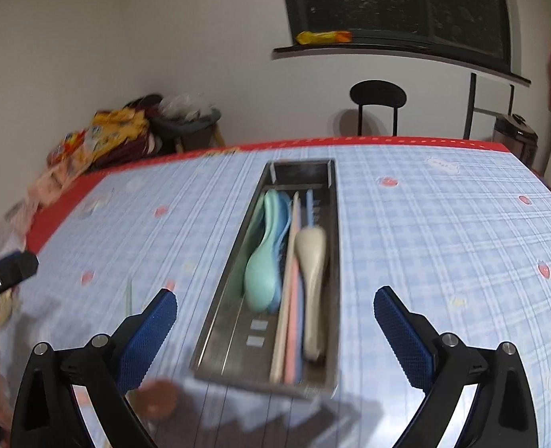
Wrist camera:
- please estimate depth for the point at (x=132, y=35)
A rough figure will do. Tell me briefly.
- About 85 cm.
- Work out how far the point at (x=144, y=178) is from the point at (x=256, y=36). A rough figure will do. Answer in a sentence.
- I get 89 cm.
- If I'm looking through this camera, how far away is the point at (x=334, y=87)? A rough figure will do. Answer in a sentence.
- The point at (x=334, y=87) sits about 101 cm away.
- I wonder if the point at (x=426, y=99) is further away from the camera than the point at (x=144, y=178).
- Yes.
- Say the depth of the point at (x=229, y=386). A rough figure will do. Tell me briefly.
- Depth: 16 cm.
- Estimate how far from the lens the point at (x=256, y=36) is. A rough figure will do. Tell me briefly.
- About 89 cm from the camera.
